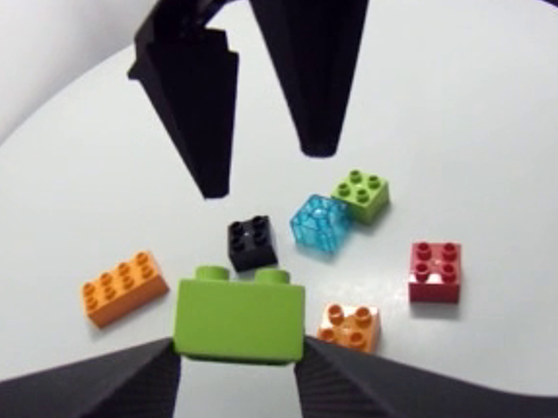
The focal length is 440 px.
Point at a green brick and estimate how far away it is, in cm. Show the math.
Position in the image: (240, 317)
Opposite edges: (174, 314), (304, 314)
Apparent size = 304 - 174 = 130 px
True size ≈ 3.2 cm
Distance = focal length * true size / apparent size = 440 * 3.2 / 130 = 10.8 cm
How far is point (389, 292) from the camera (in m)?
0.26
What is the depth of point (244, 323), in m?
0.11
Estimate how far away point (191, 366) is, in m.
0.27
